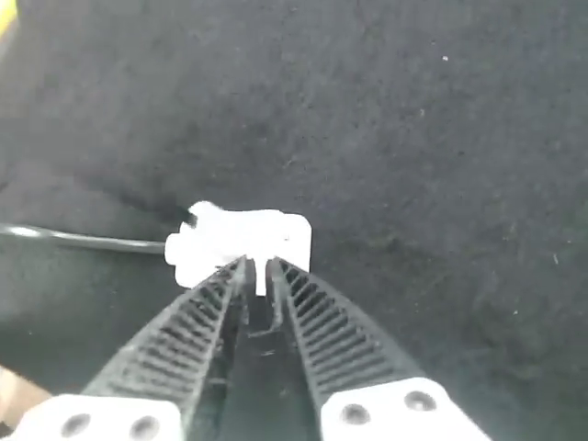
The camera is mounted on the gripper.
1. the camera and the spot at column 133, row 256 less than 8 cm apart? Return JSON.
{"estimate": false}
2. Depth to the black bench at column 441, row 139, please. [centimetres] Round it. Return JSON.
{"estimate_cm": 16}
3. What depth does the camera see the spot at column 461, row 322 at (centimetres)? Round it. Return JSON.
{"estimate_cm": 16}
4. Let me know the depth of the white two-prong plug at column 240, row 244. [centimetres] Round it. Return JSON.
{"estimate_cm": 15}
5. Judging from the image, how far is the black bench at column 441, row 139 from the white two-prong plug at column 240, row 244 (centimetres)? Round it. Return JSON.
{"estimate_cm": 9}
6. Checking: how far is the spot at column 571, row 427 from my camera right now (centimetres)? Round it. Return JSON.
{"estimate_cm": 15}
